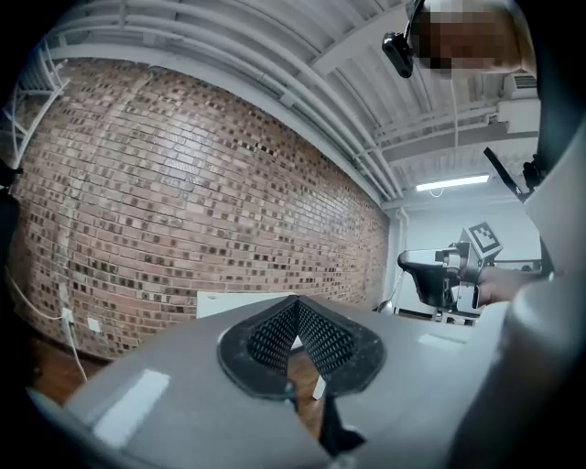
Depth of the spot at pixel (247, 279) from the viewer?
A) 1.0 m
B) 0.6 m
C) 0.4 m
A

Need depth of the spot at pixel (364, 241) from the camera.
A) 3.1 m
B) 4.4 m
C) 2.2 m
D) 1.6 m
C

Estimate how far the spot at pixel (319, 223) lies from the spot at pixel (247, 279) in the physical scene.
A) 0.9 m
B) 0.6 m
A

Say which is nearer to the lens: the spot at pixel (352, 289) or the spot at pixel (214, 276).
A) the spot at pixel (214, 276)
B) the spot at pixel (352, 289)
A

